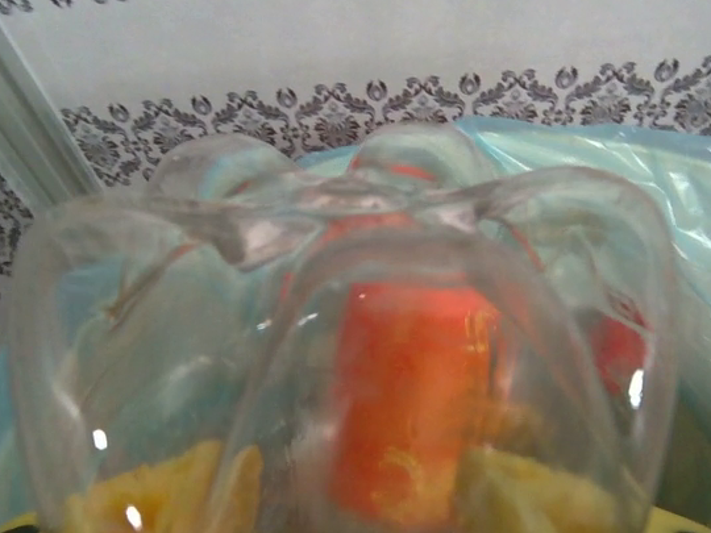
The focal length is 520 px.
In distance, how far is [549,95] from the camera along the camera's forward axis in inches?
13.40

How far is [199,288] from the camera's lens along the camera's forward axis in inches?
7.32

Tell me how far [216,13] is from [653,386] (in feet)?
0.994

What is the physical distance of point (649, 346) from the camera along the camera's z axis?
0.210 metres

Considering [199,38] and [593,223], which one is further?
[199,38]

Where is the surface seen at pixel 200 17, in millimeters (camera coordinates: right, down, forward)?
(-92, -147, 310)

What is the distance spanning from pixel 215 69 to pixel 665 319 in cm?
29.0

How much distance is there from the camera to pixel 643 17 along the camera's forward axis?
11.88 inches

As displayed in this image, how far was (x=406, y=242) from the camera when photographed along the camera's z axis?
206 mm

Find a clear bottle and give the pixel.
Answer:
(333,323)

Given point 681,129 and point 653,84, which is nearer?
point 653,84

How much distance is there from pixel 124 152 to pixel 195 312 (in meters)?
0.253

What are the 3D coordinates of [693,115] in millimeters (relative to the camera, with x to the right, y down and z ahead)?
(224, -100, 346)

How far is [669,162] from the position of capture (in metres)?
0.172

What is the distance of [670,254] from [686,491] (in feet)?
0.411

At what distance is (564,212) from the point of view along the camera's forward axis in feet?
0.653

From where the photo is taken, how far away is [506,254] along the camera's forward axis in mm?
216

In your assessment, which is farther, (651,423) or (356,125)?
(356,125)
